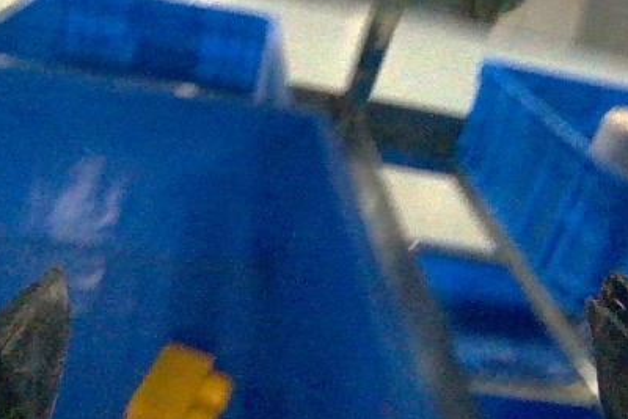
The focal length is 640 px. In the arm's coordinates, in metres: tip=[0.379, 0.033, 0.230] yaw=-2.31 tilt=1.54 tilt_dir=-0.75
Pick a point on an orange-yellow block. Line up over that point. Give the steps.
Orange-yellow block: at (176, 399)
Going straight down, the gripper lands: below the picture
Offset right in the picture ≈ -0.017 m
Offset up in the picture ≈ 0.206 m
Picture right, in the arm's axes = (cos(yaw), sin(yaw)) = (cos(-2.31), sin(-2.31)) = (-0.674, -0.739)
Picture up, in the arm's axes = (-sin(yaw), cos(yaw)) = (0.739, -0.674)
Move = offset right * picture right + offset up * picture up = -0.017 * (-0.674, -0.739) + 0.206 * (0.739, -0.674) = (0.164, -0.126) m
Goal = tip + move = (0.379, 0.033) + (0.164, -0.126) = (0.543, -0.093) m
Length of the move = sqrt(0.164^2 + (-0.126)^2) = 0.207 m
Already lined up (within 0.02 m)? 0.207 >= 0.02, so no
